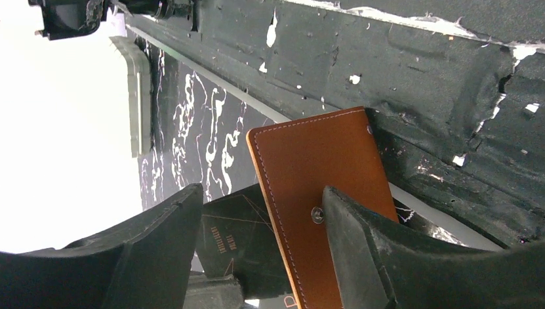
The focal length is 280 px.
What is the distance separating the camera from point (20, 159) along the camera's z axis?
587 millimetres

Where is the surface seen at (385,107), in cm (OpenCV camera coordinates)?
(7.0, -2.9, 17.7)

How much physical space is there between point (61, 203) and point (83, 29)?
54.9 cm

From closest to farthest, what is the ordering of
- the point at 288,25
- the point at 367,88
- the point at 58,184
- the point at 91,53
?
1. the point at 367,88
2. the point at 288,25
3. the point at 91,53
4. the point at 58,184

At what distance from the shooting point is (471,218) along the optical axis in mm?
154

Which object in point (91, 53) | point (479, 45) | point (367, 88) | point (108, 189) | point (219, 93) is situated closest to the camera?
point (479, 45)

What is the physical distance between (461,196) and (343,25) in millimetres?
124

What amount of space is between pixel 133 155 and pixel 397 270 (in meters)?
0.55

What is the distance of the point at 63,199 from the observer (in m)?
0.69

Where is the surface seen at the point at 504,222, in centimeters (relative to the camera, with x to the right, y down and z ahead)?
(11.6, 3.4, 14.3)

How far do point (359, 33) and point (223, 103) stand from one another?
0.585 ft

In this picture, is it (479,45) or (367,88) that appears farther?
(367,88)

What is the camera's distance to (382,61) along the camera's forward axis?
0.561 ft

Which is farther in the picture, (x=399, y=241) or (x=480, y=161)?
(x=480, y=161)

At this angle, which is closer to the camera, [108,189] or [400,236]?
[400,236]

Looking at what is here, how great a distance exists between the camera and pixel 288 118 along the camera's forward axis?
245mm

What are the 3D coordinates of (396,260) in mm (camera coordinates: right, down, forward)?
(30, 25, 68)

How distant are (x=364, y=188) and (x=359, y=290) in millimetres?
78

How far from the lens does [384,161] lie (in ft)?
0.60

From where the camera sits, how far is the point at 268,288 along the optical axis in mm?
148

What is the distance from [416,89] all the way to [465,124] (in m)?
0.03

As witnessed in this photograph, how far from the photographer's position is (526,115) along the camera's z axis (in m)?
0.13

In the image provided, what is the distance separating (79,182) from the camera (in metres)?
0.69
